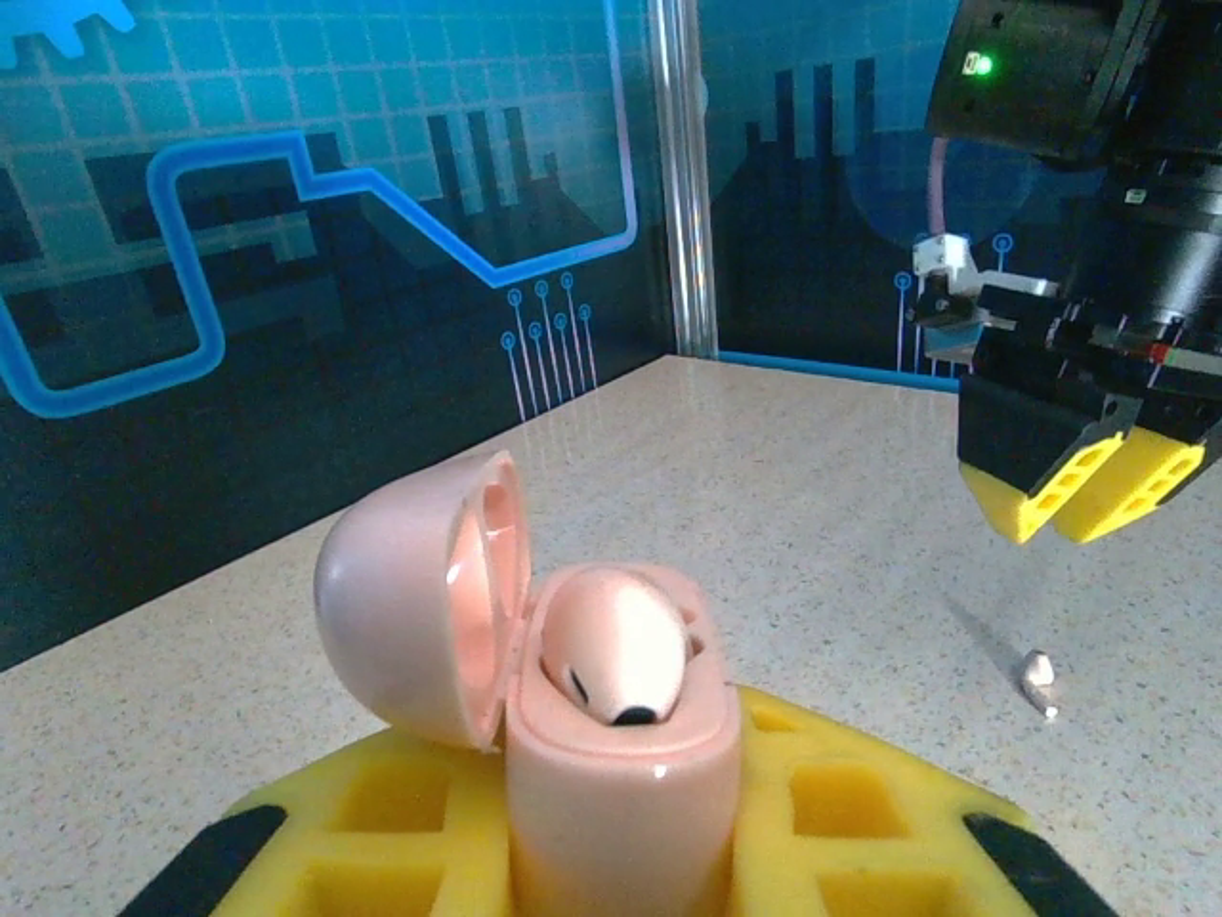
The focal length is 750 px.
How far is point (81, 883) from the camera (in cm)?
32.0
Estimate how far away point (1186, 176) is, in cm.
25.5
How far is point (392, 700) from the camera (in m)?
0.061
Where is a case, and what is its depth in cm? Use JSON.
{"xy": [621, 774], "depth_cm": 5.4}
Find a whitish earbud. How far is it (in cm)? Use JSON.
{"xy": [615, 650], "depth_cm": 5.9}
